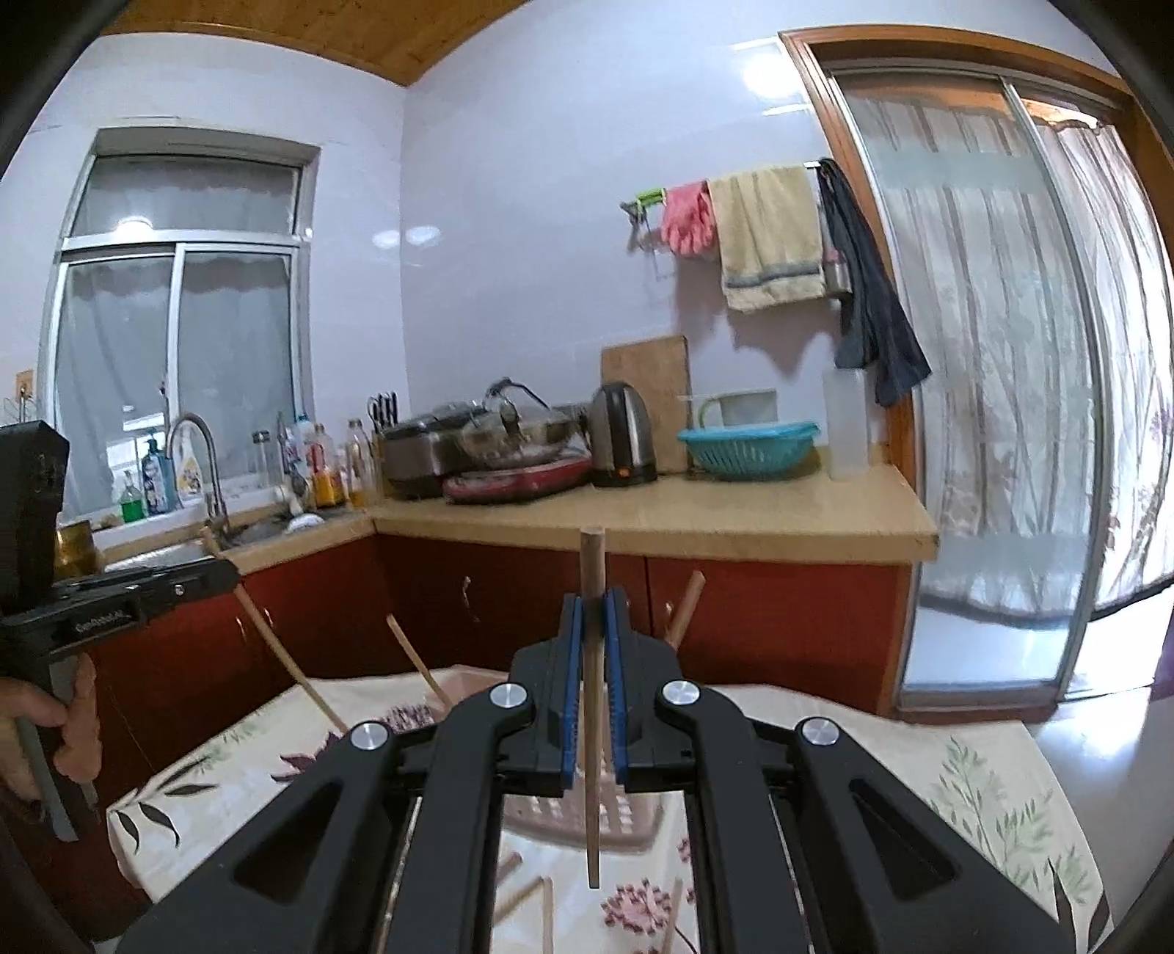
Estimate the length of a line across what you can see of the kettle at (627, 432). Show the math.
Physical size ≈ 13.6 cm
Edges: (589, 436), (651, 431)
Apparent size = sqrt((651 - 589)^2 + (436 - 431)^2) = 62 px
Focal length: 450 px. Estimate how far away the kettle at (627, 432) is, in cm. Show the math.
Depth = focal length * physical size / apparent size = 450 * 13.6 / 62 = 98.7 cm
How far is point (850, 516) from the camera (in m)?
0.540
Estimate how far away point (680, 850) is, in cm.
28.5
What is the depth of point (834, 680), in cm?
53.1
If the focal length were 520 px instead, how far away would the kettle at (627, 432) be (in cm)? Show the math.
Depth = focal length * physical size / apparent size = 520 * 13.6 / 62 = 114.1 cm
